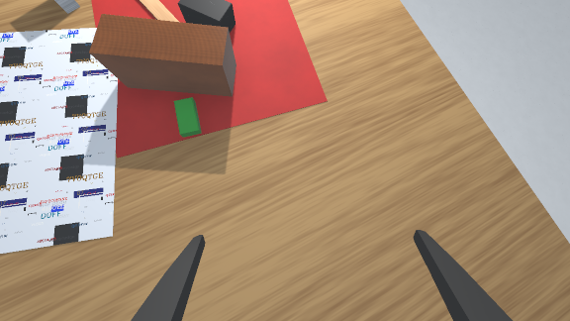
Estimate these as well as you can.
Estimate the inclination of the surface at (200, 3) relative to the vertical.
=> 90°
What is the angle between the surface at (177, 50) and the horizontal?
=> 0°
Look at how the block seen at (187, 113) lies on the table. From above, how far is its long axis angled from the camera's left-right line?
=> 75°
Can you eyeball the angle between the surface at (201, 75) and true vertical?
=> 0°
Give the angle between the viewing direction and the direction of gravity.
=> 13°
